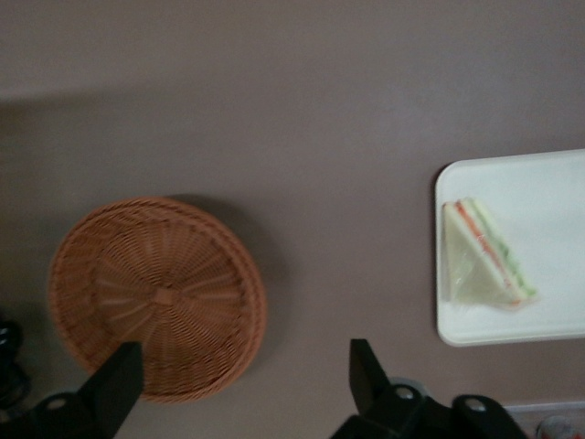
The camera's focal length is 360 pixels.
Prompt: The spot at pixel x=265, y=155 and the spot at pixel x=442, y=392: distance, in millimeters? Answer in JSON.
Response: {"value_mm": 444}

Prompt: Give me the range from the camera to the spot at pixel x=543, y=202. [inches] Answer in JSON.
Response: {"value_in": 18.7}

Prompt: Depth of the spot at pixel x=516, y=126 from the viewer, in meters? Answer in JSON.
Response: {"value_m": 0.458}

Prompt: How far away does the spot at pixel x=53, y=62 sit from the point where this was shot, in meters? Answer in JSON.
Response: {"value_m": 0.460}

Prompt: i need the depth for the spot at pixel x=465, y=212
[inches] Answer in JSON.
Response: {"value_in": 18.8}

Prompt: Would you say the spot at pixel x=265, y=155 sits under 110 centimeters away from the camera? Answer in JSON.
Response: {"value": true}

